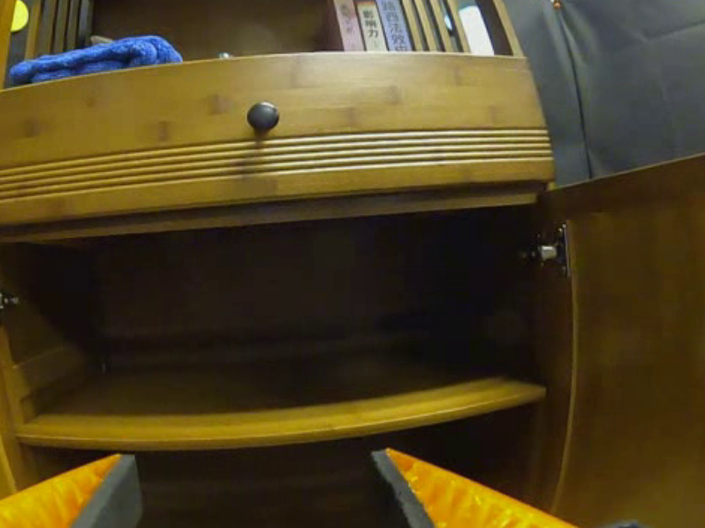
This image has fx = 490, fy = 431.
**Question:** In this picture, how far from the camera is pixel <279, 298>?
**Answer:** 77.8 cm.

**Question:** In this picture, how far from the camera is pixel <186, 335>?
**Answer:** 73.9 cm.

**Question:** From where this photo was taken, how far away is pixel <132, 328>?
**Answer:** 71.5 cm.

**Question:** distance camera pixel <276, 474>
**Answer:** 75.2 cm.

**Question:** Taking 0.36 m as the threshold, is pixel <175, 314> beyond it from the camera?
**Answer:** Yes.

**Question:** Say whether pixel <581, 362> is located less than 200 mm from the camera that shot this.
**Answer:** No.

